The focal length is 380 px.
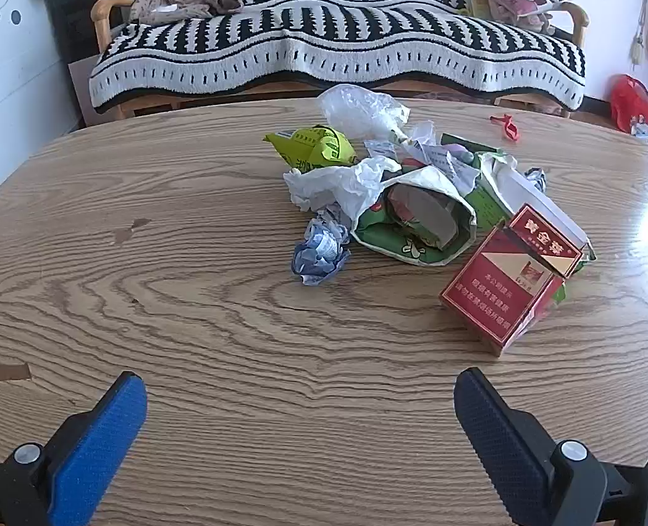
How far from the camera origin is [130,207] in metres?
0.34

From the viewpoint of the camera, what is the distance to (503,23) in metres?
1.12

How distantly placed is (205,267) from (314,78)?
0.90m

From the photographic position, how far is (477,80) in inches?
39.77

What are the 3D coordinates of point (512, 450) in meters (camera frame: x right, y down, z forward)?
(0.044, 0.042, 0.072)

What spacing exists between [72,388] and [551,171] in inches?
20.78

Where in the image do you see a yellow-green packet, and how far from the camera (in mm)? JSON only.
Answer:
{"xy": [314, 147], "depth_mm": 311}

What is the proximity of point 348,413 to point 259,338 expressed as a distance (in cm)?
7.6

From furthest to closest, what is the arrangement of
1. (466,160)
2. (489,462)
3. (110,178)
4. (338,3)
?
(338,3) > (110,178) > (466,160) > (489,462)

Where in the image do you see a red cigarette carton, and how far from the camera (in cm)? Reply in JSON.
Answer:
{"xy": [505, 286], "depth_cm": 22.5}

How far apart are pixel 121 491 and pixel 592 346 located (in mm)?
328

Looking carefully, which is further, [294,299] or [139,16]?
[139,16]

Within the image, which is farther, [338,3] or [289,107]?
[338,3]

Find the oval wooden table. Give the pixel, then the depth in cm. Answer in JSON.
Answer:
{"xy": [184, 299], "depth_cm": 26.2}

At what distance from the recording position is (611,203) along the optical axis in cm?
36.1

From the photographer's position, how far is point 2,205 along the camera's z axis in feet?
1.19

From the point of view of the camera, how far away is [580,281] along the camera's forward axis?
0.28m

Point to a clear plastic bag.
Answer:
(360, 110)

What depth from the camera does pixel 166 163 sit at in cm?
40.1

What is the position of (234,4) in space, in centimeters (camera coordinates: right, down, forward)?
(-27.8, -85.4, 101.5)

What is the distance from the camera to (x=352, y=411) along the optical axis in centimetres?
20.5

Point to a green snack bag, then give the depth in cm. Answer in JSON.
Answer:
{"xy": [419, 225], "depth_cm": 26.9}

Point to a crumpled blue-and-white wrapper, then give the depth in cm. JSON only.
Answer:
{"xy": [320, 252], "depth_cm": 24.9}
